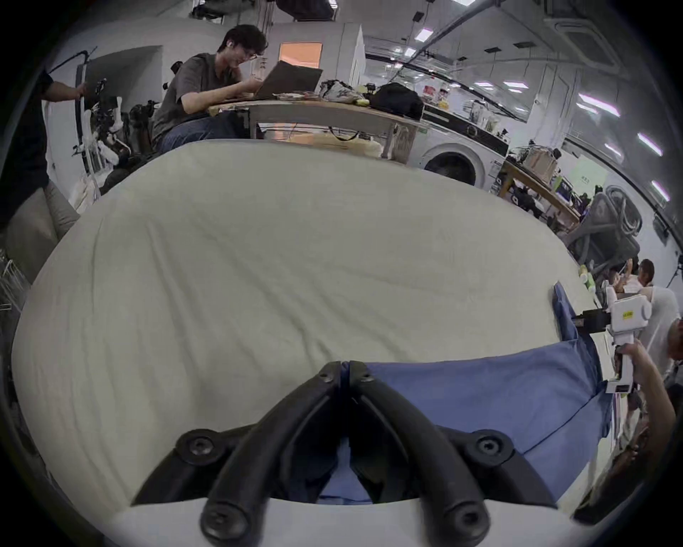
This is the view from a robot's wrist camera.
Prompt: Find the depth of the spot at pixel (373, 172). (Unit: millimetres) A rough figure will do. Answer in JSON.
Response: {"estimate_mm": 529}

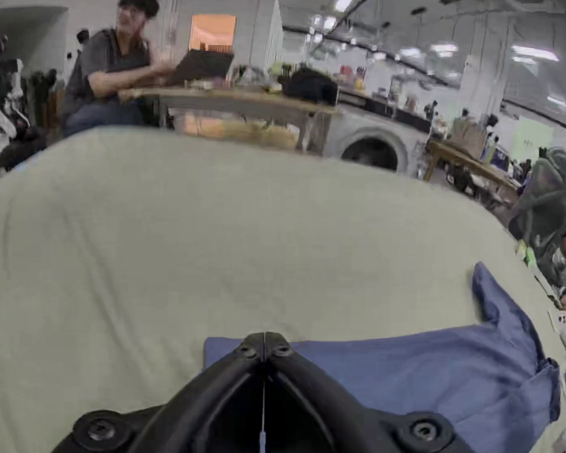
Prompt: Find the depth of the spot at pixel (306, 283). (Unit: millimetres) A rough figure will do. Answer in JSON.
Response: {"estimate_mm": 311}

